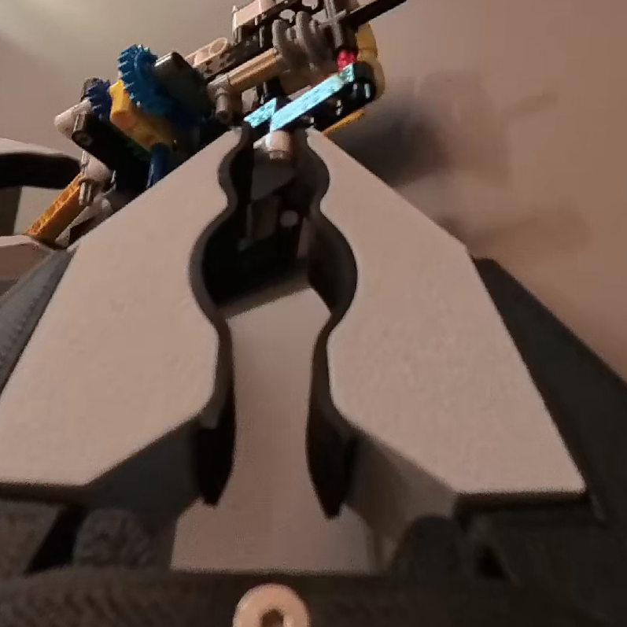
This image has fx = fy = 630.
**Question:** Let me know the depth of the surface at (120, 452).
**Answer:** The surface at (120, 452) sits about 2.7 in away.

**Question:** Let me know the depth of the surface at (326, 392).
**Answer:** The surface at (326, 392) sits about 3.1 in away.

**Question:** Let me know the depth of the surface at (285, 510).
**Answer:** The surface at (285, 510) sits about 6.6 in away.

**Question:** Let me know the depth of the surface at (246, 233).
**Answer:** The surface at (246, 233) sits about 7.3 in away.

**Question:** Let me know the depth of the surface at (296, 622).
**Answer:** The surface at (296, 622) sits about 2.3 in away.

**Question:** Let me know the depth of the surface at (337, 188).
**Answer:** The surface at (337, 188) sits about 4.2 in away.

